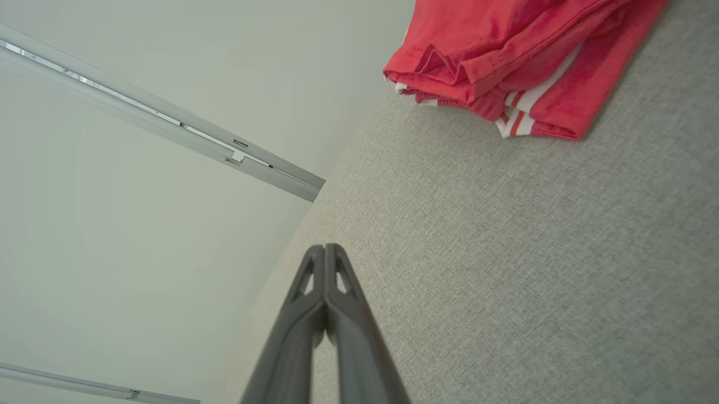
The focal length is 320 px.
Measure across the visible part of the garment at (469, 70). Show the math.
True size ≈ 14.0 cm
Endpoints: (384, 70), (624, 70)
Apparent size = 624 − 384 = 240 px
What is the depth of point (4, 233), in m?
0.772
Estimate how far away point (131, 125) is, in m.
0.700
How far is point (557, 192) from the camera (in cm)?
16.5
